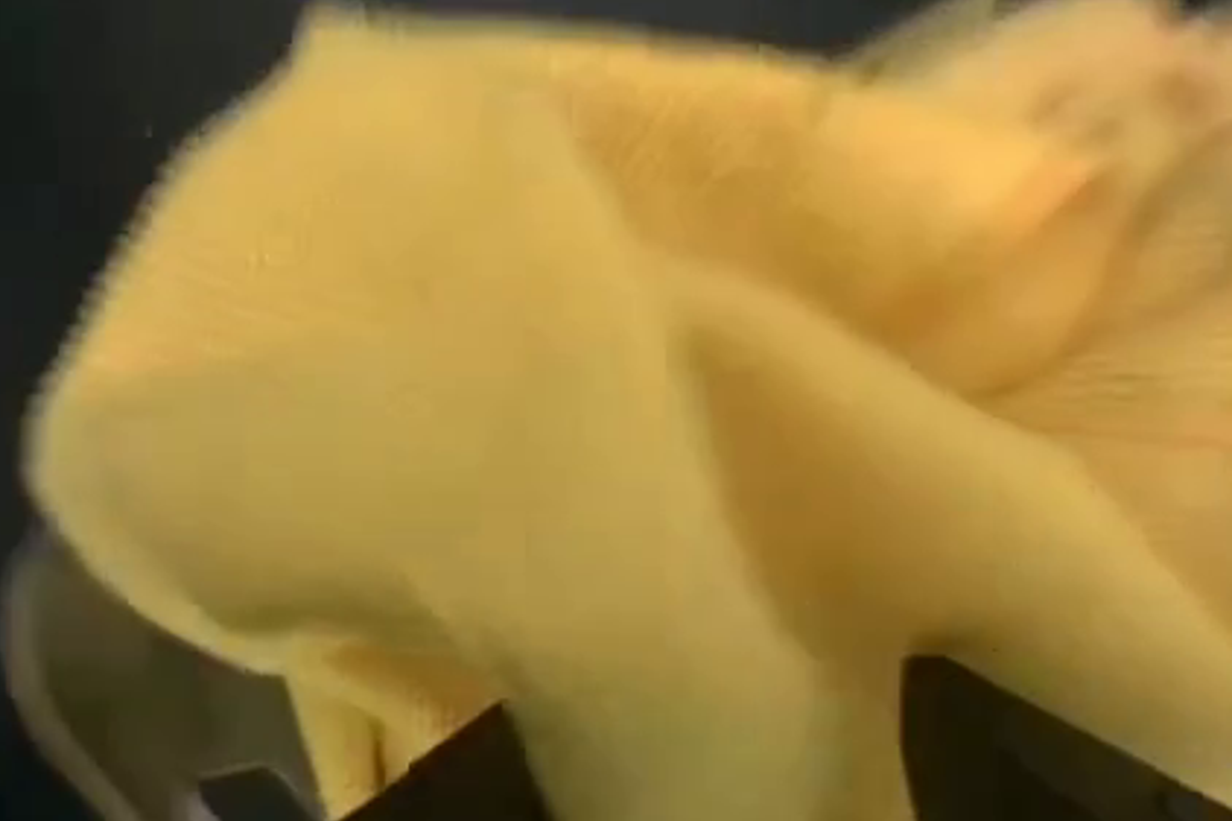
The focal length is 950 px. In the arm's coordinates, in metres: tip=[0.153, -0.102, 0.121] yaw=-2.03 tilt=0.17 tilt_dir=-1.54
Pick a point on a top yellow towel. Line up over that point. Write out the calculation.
Top yellow towel: at (725, 787)
Going straight down, the gripper lands at: (763, 689)
Error right in the image ≈ -0.007 m
Error up in the image ≈ -0.006 m
Image right, in the arm's axes = (cos(yaw), sin(yaw)) = (cos(-2.03), sin(-2.03)) = (-0.443, -0.896)
Image up, in the arm's axes = (-sin(yaw), cos(yaw)) = (0.896, -0.443)
Move = error right · image right + error up · image up = -0.007 · (-0.443, -0.896) + (-0.006) · (0.896, -0.443) = (-0.002, 0.009) m
Goal = tip + move = (0.153, -0.102) + (-0.002, 0.009) = (0.151, -0.093) m
Length of the move = √((-0.002)² + 0.009²) = 0.009 m
Already lined up (within 0.02 m)? 0.009 < 0.02, so yes
